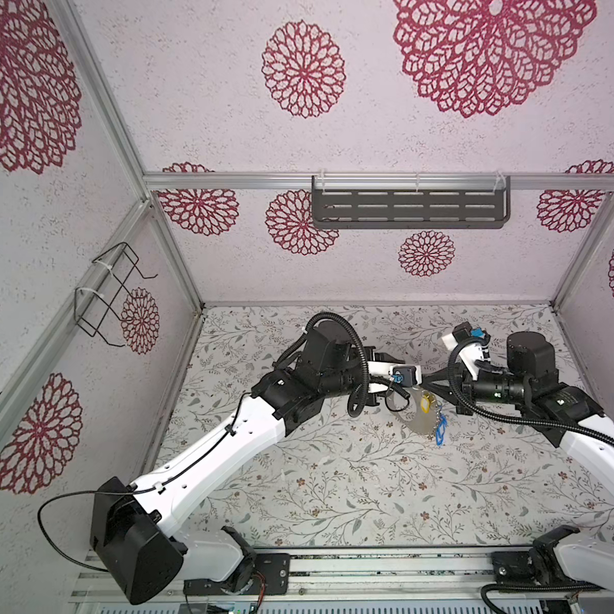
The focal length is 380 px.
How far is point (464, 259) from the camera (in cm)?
116.6
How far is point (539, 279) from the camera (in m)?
1.222
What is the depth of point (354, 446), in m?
0.934
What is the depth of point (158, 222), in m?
1.015
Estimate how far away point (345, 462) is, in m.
0.903
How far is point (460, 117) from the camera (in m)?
0.854
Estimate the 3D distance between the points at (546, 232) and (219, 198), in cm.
90.5
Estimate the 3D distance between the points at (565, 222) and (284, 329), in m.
0.868
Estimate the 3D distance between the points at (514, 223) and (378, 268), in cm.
40.9
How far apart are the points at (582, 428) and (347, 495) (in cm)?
53.0
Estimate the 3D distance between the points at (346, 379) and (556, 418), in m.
0.312
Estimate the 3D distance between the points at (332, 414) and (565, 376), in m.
0.655
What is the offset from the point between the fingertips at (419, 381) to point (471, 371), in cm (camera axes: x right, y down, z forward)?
7.4, -2.5, -7.6
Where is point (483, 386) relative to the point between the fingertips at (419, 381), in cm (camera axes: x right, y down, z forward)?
9.5, 0.1, -7.4
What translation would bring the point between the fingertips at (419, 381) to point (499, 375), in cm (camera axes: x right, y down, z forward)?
12.0, -1.8, -7.6
